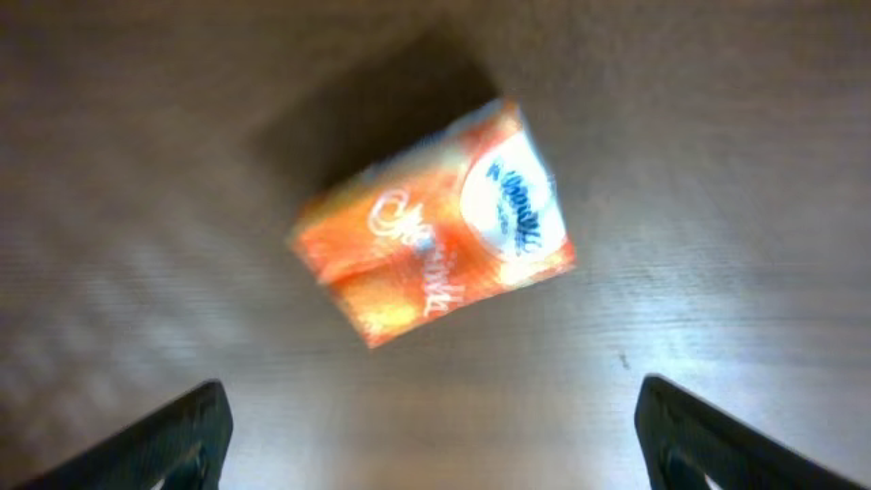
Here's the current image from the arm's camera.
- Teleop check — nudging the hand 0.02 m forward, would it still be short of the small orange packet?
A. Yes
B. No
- A
